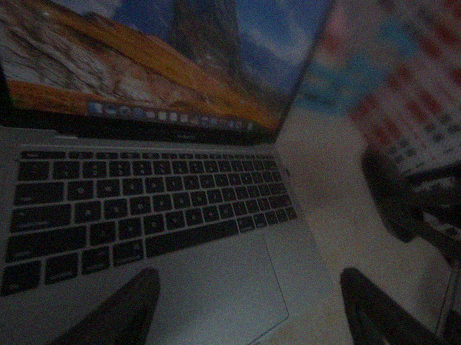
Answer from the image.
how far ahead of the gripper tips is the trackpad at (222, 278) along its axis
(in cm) 6.3 cm
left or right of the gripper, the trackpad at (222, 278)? left
